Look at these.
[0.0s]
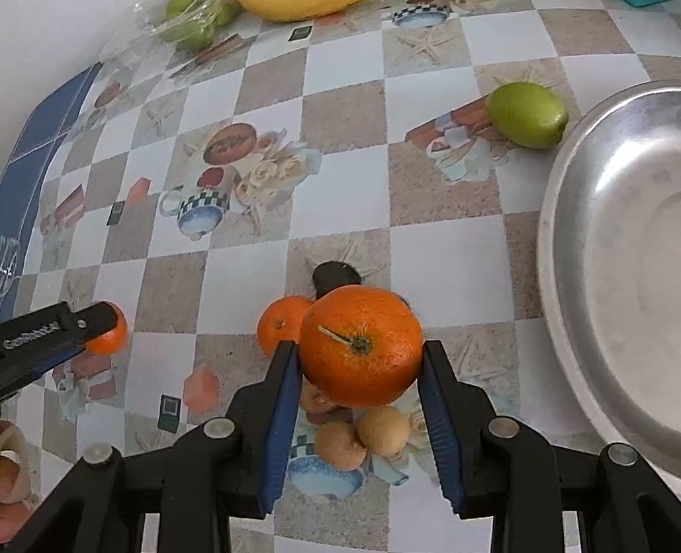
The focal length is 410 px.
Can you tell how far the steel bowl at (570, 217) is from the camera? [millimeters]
Somewhere near 179mm.
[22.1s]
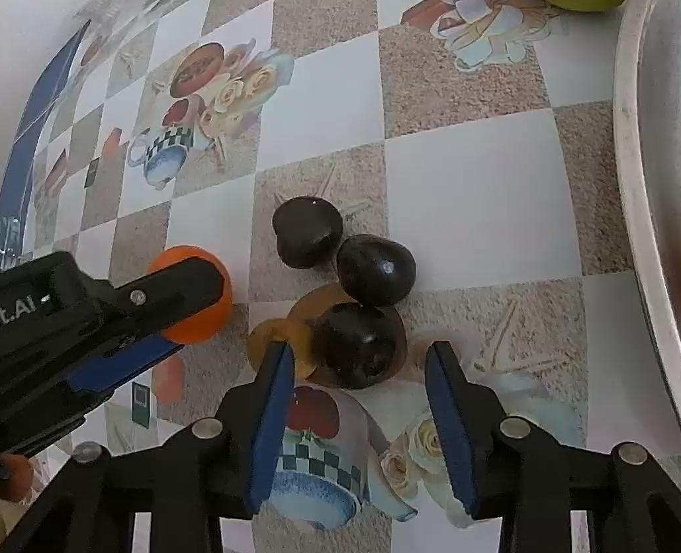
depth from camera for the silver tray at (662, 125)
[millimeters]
The silver tray at (662, 125) sits about 87mm away.
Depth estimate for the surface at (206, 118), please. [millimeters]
It's 211mm away.
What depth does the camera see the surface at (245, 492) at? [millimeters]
Looks like 66mm.
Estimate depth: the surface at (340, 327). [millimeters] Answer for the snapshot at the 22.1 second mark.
Roughly 127mm.
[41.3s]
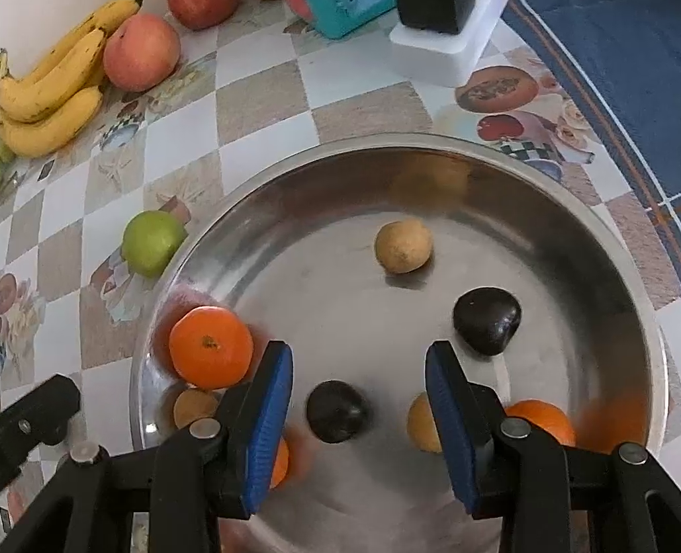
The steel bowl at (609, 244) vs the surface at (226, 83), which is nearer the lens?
Pretty sure it's the steel bowl at (609, 244).
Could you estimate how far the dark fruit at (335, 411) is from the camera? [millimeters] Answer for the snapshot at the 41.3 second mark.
About 158mm from the camera.
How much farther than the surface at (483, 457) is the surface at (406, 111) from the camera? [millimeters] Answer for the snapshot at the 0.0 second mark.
It's 186mm deeper.
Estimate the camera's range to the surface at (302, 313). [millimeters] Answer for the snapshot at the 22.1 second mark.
I'd estimate 158mm.
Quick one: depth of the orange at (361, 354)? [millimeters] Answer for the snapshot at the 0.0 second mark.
Close to 105mm.
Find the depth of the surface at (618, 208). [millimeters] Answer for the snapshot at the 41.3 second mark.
Around 168mm.
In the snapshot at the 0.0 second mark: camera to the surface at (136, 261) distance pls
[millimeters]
Roughly 305mm from the viewpoint.
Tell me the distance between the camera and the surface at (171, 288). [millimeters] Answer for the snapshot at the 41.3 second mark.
The camera is 189mm from the surface at (171, 288).
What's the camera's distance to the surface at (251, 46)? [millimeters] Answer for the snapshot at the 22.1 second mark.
Close to 206mm.
